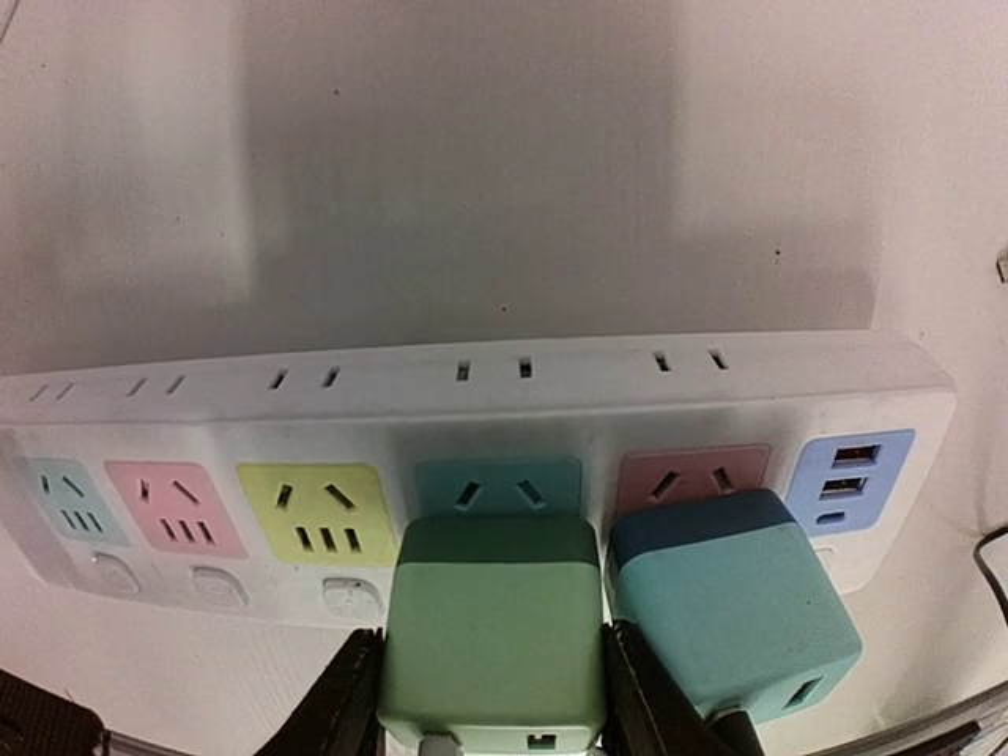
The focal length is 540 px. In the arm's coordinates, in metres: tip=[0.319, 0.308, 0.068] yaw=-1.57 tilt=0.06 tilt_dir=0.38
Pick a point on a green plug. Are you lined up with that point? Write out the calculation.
Green plug: pixel (496, 615)
Spot straight below the gripper: (489, 655)
Gap right in the image ≈ 0.001 m
Gap up in the image ≈ 0.011 m
Image right, in the arm's axes = (cos(yaw), sin(yaw)) = (cos(-1.57), sin(-1.57)) = (0.001, -1.000)
Image up, in the arm's axes = (-sin(yaw), cos(yaw)) = (1.000, 0.001)
Move = gap right * image right + gap up * image up = 0.001 * (0.001, -1.000) + 0.011 * (1.000, 0.001) = (0.011, -0.001) m
Target = tip + move = (0.319, 0.308) + (0.011, -0.001) = (0.330, 0.307) m
Length of the move = sqrt(0.011^2 + (-0.001)^2) = 0.011 m
Lined up (within 0.02 m)? 0.011 < 0.02, so yes
